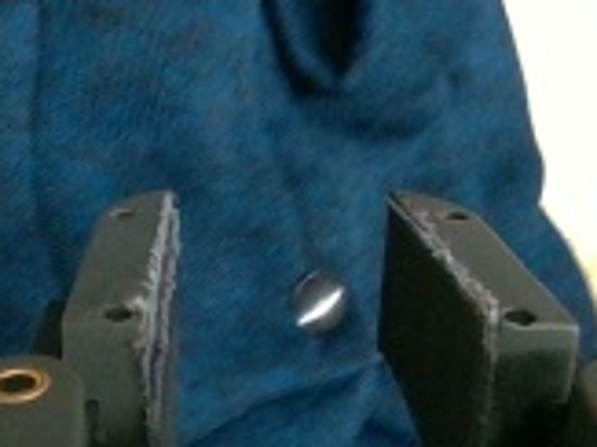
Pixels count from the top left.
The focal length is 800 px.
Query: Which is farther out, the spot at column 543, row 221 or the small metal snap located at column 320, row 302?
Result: spot at column 543, row 221
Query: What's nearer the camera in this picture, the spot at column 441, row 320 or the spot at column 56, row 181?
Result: spot at column 441, row 320
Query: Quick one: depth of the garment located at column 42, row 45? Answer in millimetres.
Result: 153
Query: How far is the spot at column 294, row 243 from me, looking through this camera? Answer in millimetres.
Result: 180
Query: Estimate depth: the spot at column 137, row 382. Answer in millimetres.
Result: 70
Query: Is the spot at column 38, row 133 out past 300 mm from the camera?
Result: no
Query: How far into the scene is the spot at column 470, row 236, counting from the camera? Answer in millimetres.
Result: 88
